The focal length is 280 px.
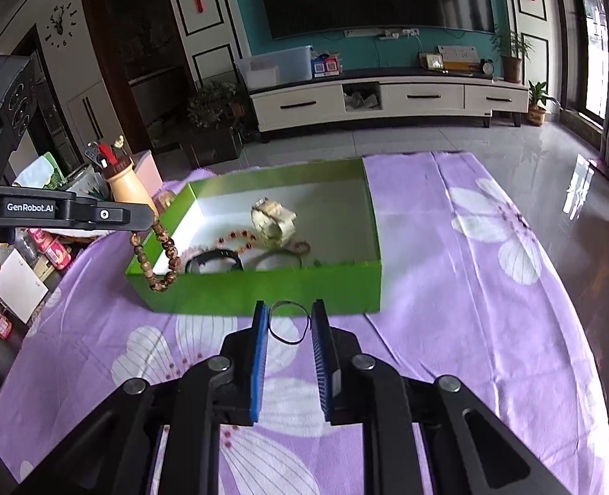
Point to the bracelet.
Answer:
(160, 256)

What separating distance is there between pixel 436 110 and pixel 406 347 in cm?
184.9

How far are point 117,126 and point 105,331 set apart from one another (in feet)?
8.759

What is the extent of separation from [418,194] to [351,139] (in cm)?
142.0

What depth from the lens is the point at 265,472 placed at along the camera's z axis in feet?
0.566

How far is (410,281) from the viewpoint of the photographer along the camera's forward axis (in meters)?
0.293

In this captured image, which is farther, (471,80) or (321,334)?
(471,80)

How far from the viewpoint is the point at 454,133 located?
5.152 feet

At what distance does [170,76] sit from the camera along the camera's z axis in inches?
110.67

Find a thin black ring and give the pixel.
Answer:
(289, 322)

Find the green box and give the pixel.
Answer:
(259,290)

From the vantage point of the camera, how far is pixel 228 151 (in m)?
1.738

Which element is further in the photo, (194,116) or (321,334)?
(194,116)

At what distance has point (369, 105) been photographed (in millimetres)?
1671

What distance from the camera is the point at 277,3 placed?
1.371 m

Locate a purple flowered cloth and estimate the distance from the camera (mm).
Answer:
[456,305], 258 mm

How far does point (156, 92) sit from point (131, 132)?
858 mm

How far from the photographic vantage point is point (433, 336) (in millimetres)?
240

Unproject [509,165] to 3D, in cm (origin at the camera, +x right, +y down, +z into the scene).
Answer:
(115.0, -43.7, 122.1)

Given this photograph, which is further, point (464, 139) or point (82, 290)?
point (464, 139)

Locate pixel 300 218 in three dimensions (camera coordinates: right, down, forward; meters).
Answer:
(-0.006, -0.041, 0.408)
